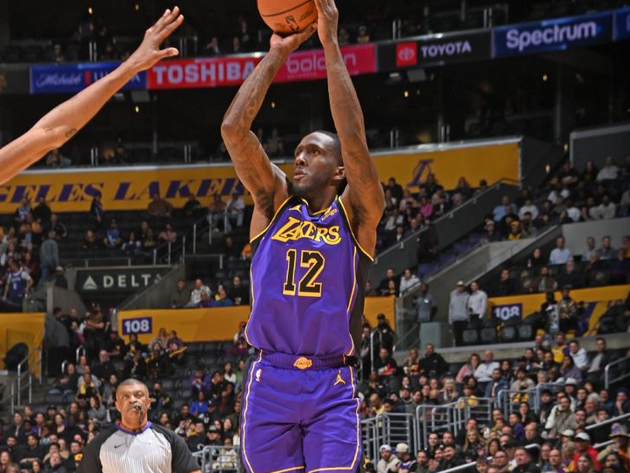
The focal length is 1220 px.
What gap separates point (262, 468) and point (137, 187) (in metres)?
29.3

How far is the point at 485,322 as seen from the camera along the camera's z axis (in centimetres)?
2371

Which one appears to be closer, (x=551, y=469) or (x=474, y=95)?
(x=551, y=469)

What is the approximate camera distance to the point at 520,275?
24550 millimetres

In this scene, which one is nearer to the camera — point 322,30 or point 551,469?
point 322,30

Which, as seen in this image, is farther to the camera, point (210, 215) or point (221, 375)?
point (210, 215)

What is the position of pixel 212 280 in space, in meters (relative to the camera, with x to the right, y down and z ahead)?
(-2.49, 1.08, 29.70)

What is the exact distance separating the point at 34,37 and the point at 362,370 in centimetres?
1990

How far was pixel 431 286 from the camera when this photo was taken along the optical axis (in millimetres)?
27035

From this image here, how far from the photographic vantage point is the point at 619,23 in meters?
29.1

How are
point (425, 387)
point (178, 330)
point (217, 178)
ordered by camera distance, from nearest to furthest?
point (425, 387) < point (178, 330) < point (217, 178)

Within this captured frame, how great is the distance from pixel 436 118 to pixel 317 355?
30.3m

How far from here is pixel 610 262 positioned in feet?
76.4

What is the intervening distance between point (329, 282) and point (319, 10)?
1337 mm

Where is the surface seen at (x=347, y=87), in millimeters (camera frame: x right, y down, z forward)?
(158, -722, 5922)

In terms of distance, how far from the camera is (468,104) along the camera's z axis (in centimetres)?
3593

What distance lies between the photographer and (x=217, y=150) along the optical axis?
36.0 meters

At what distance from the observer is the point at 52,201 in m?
34.6

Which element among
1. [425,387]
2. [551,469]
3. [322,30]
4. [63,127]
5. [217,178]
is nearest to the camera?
[63,127]

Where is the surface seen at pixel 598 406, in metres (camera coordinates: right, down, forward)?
(3.89, 2.33, 16.78)

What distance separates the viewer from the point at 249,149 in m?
5.95

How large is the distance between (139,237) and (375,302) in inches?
341

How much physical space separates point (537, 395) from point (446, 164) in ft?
49.2
